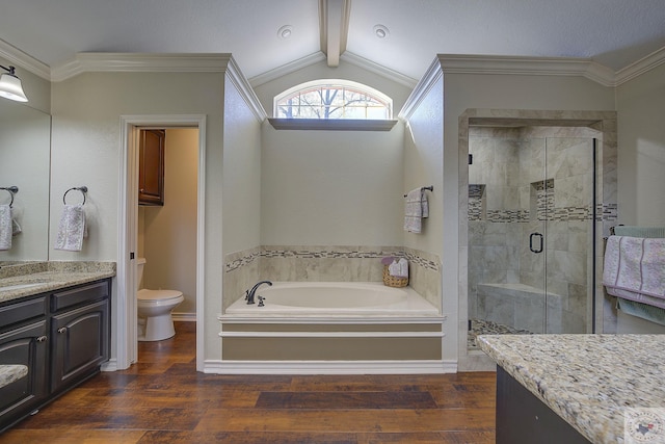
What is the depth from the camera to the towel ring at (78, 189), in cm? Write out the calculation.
Edge pixels: (62, 195), (87, 195)
Physical size parallel to the image plane ≈ 18.8 cm
Size in the image = 87 - 62 = 25 px
Focal length ≈ 320 px
Distance = focal length · physical size / size in the image = 320 · 18.8 / 25 = 240.6 cm
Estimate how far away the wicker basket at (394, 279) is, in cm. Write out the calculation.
Edge pixels: (382, 271), (408, 285)
Physical size parallel to the image plane ≈ 30.6 cm
Size in the image = √((408 - 382)² + (285 - 271)²) = 30 px
Distance = focal length · physical size / size in the image = 320 · 30.6 / 30 = 326.4 cm
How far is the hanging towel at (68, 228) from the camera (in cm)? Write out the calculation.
Edge pixels: (75, 205), (68, 251)
Physical size parallel to the image plane ≈ 34.8 cm
Size in the image = √((75 - 68)² + (251 - 205)²) = 47 px
Distance = focal length · physical size / size in the image = 320 · 34.8 / 47 = 236.9 cm
